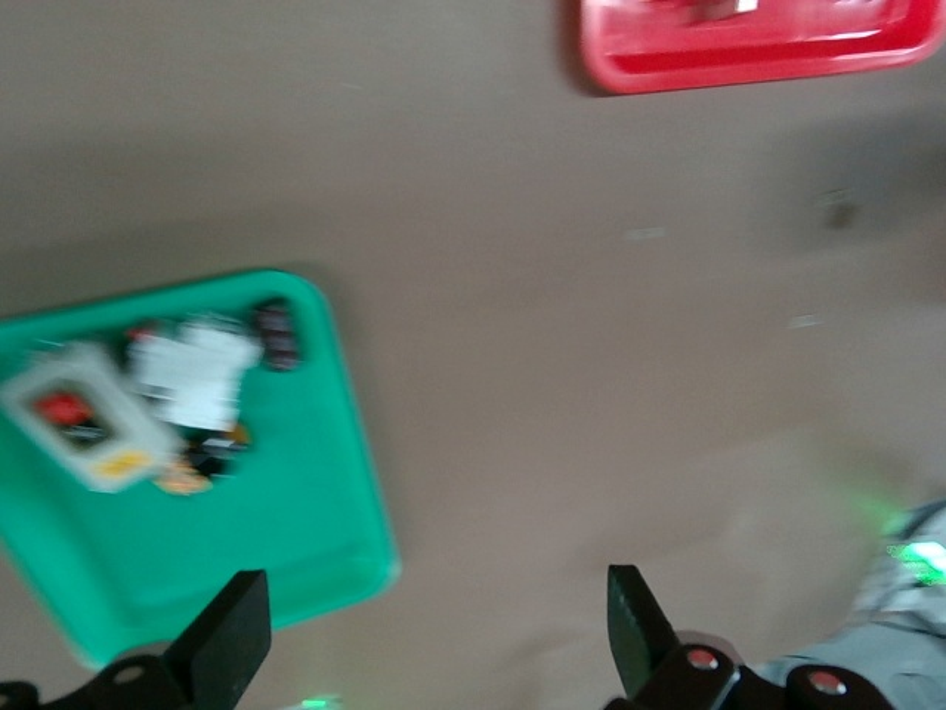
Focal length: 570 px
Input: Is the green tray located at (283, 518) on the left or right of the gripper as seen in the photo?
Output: Left
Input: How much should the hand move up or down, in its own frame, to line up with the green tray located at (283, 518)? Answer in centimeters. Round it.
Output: Down by 11 cm
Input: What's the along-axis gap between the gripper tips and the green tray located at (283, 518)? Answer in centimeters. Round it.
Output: 34 cm
